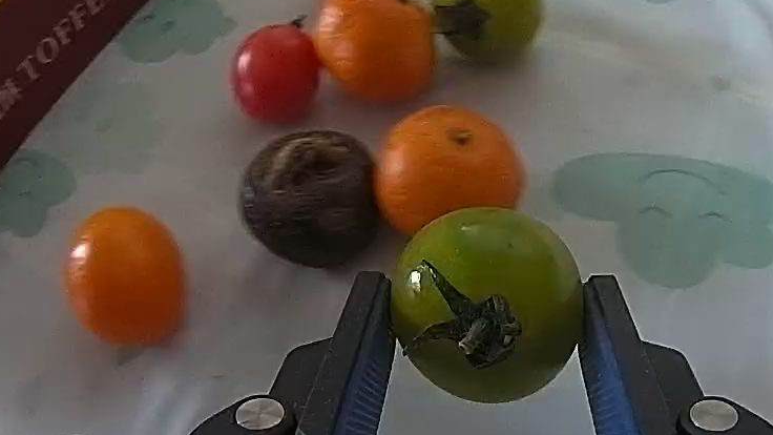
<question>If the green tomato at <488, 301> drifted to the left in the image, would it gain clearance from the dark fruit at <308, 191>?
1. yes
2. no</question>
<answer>2. no</answer>
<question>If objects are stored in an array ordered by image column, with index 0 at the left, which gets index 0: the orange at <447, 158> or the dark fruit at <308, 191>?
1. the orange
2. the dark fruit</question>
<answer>2. the dark fruit</answer>
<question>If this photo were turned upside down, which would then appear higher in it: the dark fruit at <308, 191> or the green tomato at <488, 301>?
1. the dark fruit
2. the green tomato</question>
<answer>2. the green tomato</answer>
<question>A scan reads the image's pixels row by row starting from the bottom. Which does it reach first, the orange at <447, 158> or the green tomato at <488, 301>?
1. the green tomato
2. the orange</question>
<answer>1. the green tomato</answer>
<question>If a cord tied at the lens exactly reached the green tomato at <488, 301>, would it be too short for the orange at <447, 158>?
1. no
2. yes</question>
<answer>2. yes</answer>
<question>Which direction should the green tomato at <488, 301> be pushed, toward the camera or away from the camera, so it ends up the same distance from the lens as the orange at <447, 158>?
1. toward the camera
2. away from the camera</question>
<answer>2. away from the camera</answer>
